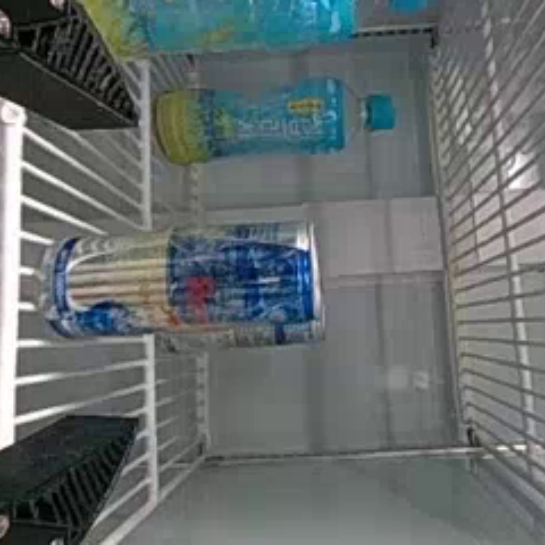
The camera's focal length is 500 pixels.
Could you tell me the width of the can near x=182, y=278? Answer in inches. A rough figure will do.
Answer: 2
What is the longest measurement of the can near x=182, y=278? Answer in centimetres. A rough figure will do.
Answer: 13
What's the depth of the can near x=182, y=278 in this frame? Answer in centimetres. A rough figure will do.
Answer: 23
